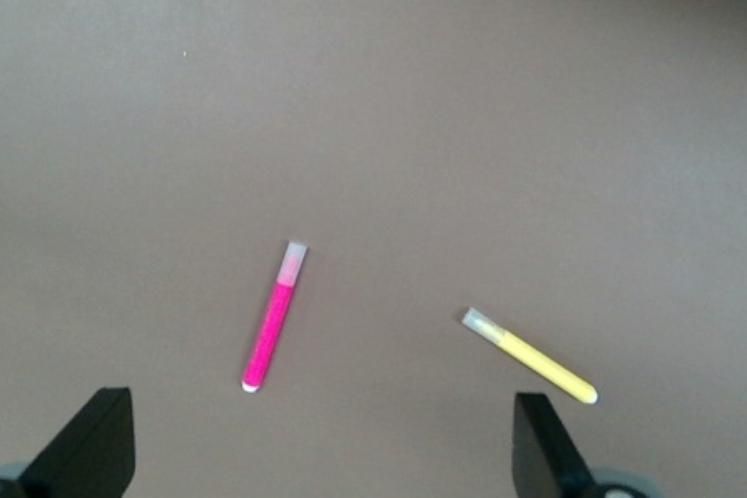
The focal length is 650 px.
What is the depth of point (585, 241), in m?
0.554
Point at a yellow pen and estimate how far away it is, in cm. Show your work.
Pixel: (530, 356)
Edges: (463, 313), (597, 401)
Size in the image = sqrt((597 - 463)^2 + (401 - 313)^2) = 160 px
Actual size: about 13.8 cm
Depth = focal length * actual size / size in the image = 650 * 13.8 / 160 = 56.1 cm
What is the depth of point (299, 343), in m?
0.556
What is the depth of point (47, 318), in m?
0.555
